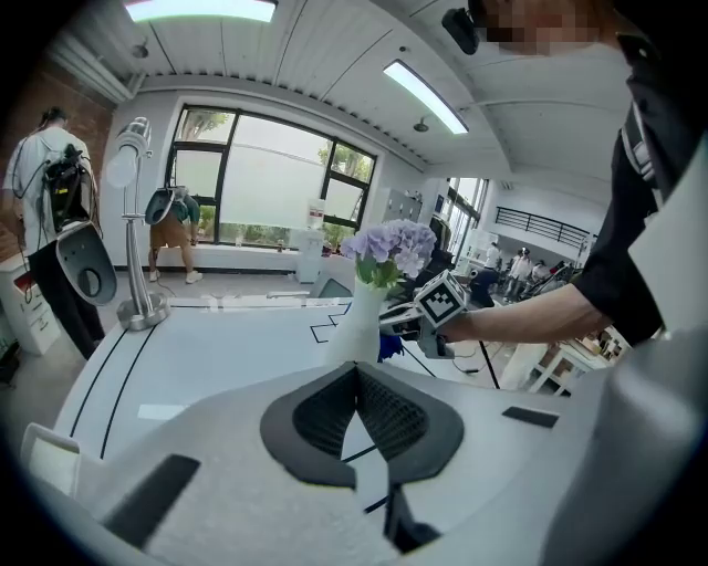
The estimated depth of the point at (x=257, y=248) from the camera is 2.61 m.
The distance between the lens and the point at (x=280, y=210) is 2.63 m.
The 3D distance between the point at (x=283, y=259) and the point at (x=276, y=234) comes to 0.49 m.
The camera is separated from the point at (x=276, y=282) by 2.53 m.
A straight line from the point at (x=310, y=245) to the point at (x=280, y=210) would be 0.93 m long.
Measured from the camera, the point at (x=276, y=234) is 2.77 m away.
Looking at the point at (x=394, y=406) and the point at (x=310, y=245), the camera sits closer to the point at (x=394, y=406).
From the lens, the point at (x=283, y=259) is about 2.74 m away.
